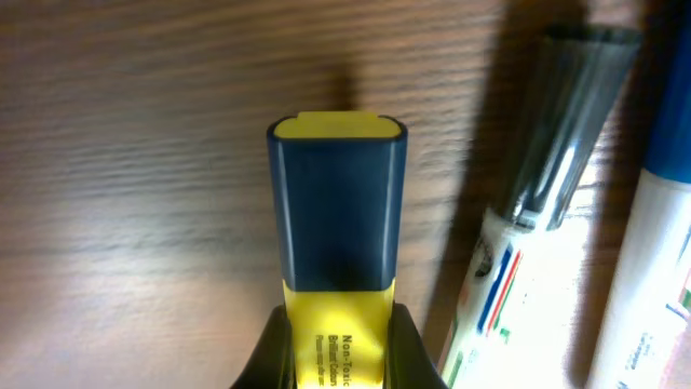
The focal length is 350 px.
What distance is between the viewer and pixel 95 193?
9.2 cm

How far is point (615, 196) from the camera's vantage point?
3.41 inches

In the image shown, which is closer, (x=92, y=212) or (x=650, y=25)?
(x=650, y=25)

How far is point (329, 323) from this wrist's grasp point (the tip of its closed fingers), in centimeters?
2.2

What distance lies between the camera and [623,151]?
81mm

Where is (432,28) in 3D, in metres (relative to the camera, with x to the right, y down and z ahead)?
(0.018, -0.033, 0.070)

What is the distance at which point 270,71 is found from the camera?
2.96 inches

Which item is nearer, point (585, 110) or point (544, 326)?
point (585, 110)

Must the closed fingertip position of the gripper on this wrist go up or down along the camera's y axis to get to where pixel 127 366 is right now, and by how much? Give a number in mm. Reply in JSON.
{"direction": "down", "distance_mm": 30}

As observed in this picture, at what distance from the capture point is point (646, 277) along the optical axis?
0.269 ft

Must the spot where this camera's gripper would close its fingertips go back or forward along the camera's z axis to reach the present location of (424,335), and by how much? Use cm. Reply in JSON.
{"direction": "forward", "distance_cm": 2.0}

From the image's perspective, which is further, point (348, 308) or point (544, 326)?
point (544, 326)

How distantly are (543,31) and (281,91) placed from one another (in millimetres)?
55

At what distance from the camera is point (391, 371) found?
6.4cm

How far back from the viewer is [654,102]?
0.245 ft

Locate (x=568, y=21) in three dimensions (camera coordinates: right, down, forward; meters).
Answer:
(0.044, -0.034, 0.068)

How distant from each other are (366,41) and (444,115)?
2.3cm

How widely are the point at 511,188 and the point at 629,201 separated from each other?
38 millimetres

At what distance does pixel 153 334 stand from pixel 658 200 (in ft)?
0.484

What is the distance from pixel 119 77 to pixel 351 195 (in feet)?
0.195

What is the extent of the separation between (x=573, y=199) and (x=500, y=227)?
0.024 metres

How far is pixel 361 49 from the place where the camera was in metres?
0.072

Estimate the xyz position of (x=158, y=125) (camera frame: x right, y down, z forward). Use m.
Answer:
(-0.043, -0.016, 0.082)

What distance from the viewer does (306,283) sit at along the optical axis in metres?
0.070

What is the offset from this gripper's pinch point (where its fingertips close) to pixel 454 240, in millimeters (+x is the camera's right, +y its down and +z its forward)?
(31, -22, 1)
